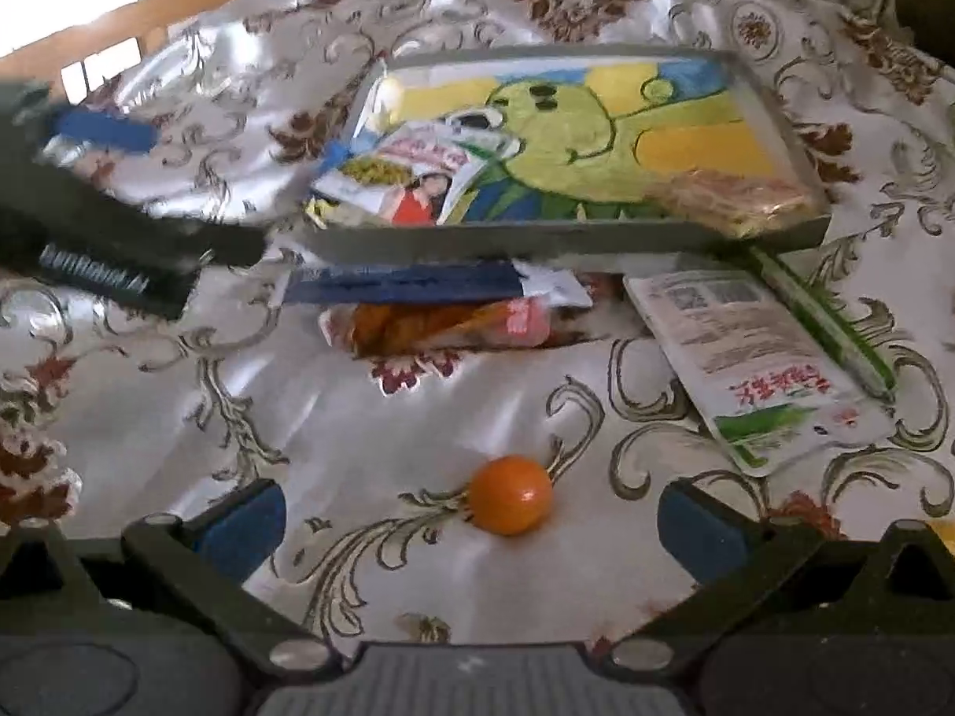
With focus locked on the white-and-red snack packet at (408, 175), does the white-and-green packet at (755, 365) sit behind the focus or in front of the focus?

In front of the focus.

Would denying that the white-and-red snack packet at (408, 175) is to the right of the golden packet at (732, 195) be a mistake?

No.

Is it untrue that the golden packet at (732, 195) is not right of the orange-red packet at (440, 325)?

Yes.

In a depth image where larger numbers mean farther from the camera, which would have the smaller value, the small orange at (510, 493) or the white-and-red snack packet at (408, 175)?

The small orange.

If the white-and-green packet at (755, 365) slid steadily rightward across the picture while the white-and-red snack packet at (408, 175) stayed put, would their side-to-side gap shrink at first?

No.

